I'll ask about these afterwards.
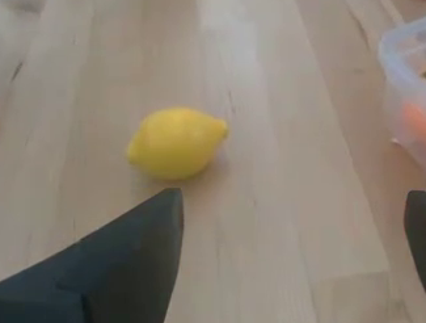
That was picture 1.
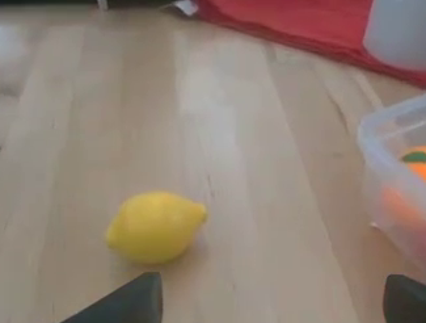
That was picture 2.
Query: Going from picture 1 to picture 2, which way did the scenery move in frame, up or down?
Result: down
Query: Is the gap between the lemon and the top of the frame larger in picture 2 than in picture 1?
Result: yes
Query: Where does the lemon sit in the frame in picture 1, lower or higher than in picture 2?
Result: higher
